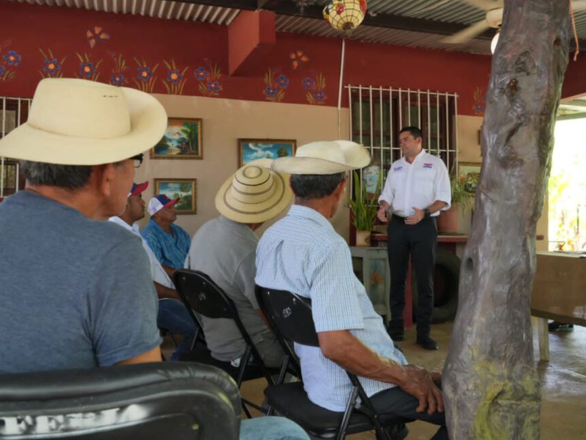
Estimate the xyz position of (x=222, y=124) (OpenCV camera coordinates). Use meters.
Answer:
(-0.76, -1.04, 5.89)

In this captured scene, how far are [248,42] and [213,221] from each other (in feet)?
10.4

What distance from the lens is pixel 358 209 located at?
582 centimetres

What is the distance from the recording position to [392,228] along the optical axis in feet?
16.4

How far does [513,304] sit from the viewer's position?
1606mm

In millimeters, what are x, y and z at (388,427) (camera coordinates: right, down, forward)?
(331, 724, 1941)

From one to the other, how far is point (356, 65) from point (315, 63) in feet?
1.70

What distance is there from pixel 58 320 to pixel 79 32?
5.19 metres

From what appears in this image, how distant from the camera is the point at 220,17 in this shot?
18.7ft

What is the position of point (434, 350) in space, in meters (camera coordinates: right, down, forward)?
(1.14, 1.06, 4.50)

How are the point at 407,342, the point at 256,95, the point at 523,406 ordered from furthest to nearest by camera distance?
1. the point at 256,95
2. the point at 407,342
3. the point at 523,406

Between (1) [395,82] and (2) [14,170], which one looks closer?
(2) [14,170]

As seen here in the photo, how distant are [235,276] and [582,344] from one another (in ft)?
12.0

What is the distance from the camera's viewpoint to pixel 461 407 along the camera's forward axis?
1.63 metres

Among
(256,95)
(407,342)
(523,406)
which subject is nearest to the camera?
(523,406)

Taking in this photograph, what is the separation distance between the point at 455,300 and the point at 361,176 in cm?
171

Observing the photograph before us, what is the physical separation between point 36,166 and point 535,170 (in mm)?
1294

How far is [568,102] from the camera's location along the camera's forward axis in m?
8.20

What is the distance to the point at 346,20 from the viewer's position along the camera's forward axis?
4029 millimetres

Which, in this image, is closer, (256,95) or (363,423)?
(363,423)

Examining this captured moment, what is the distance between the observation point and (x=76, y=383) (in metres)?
0.68

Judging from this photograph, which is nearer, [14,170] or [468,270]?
[468,270]

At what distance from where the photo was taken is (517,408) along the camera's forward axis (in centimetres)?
162
